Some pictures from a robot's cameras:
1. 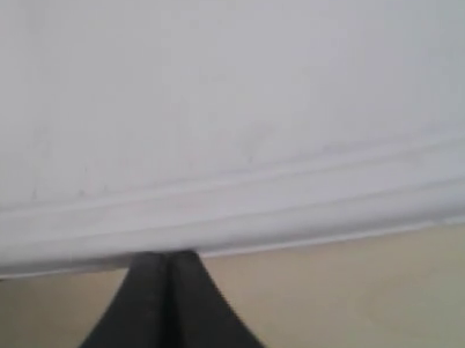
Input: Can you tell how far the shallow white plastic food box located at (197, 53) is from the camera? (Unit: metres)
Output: 0.143
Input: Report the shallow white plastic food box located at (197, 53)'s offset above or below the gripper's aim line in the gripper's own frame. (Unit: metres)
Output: 0.043 up
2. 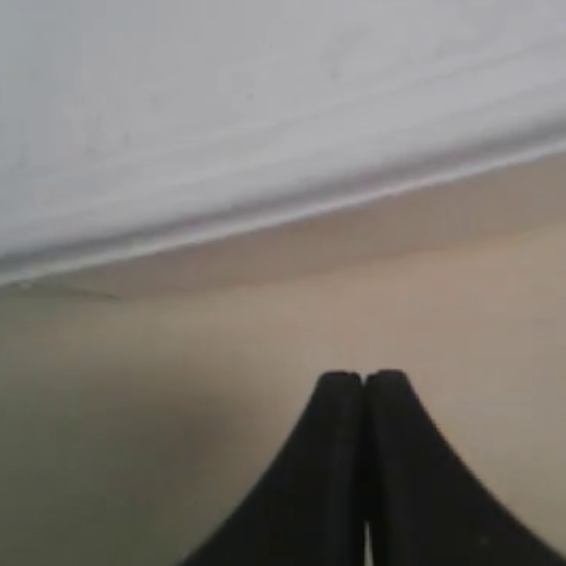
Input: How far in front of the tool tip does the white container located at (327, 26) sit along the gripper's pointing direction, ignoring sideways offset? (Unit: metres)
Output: 0.030
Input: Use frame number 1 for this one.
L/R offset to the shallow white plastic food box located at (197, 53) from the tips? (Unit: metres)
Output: 0.008 right
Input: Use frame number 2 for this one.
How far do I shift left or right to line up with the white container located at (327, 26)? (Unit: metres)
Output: 0.006 left
